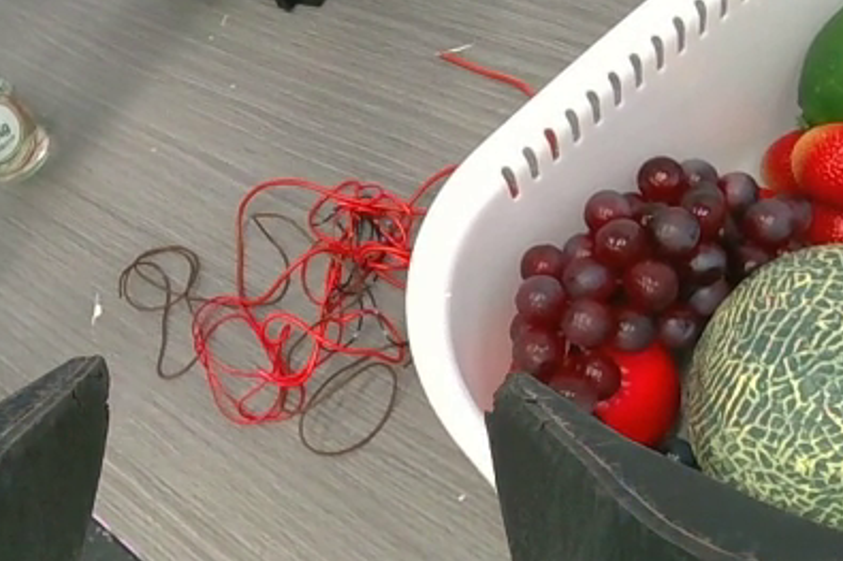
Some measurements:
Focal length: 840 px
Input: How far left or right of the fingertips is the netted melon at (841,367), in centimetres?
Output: 18.3 to the right
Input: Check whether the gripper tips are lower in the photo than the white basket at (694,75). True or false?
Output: true
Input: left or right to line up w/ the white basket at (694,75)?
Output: right
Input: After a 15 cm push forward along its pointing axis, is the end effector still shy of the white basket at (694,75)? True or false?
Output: true
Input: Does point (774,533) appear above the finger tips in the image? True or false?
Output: false
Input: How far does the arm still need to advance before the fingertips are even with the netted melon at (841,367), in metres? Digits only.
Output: 0.078
